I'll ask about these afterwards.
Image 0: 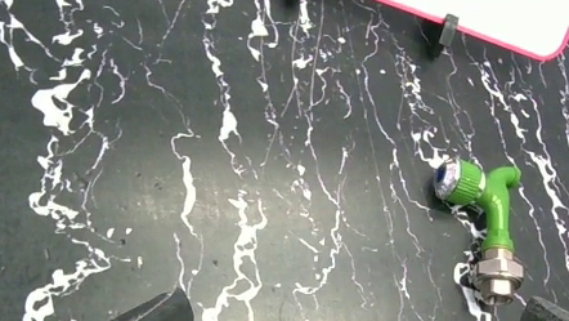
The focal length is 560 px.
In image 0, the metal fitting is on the right.
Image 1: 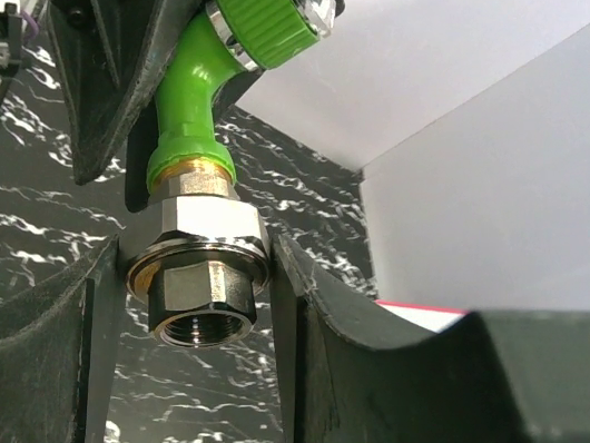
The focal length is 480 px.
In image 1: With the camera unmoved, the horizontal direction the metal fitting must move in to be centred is right.
